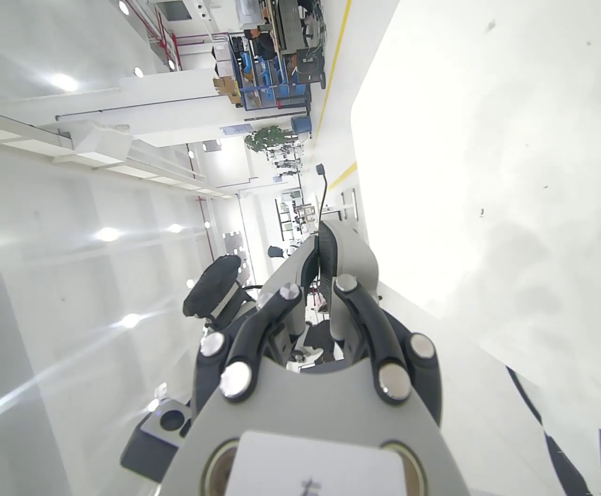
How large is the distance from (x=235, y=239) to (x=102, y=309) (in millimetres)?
4097

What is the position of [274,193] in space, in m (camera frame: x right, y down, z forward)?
(-1.596, -1.380, 7.577)

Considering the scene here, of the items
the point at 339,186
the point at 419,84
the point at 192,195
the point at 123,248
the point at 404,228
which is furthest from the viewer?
the point at 192,195

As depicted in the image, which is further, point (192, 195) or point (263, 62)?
point (192, 195)

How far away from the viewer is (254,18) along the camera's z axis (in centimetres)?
324.9

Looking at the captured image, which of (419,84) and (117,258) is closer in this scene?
(419,84)

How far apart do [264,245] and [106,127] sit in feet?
16.039

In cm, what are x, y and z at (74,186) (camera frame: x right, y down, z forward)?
(-479.2, -89.9, 411.1)

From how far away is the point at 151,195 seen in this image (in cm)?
572.9

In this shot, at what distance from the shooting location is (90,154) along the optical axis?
3928mm

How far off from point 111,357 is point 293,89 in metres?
6.237

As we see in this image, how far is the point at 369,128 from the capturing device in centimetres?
57.0

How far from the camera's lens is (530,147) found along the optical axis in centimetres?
20.7

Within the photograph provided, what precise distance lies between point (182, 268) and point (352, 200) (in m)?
5.480

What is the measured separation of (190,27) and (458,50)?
8704 millimetres

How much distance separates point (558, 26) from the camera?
168 millimetres

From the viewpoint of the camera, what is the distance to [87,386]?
3.395 metres

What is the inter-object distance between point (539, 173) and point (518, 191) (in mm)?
26

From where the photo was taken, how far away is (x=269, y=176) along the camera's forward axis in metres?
7.507

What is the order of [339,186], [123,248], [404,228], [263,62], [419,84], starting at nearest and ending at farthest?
[419,84] → [404,228] → [339,186] → [263,62] → [123,248]

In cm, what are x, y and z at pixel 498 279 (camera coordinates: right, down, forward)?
(23.1, 6.1, 26.8)

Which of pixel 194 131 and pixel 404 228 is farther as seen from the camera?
pixel 194 131

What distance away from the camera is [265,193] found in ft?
24.922
